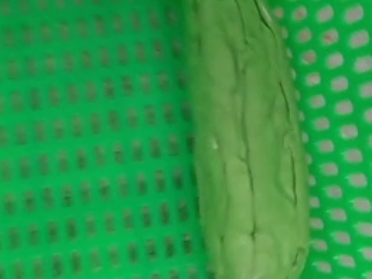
- Taking 0.1 meters as the threshold, is the light green vegetable at pixel (246, 142) beyond it from the camera? Yes or no?
- Yes
- Please determine how far apart the light green vegetable at pixel (246, 142) and the surface at (252, 16) are. [m]
- Close to 0.041 meters.
- Distance from the surface at (217, 175) to the surface at (228, 13), in m?
- About 0.052 meters, straight-line.
- The surface at (228, 13) is how far from the camera, in m?
- About 0.180 meters from the camera.
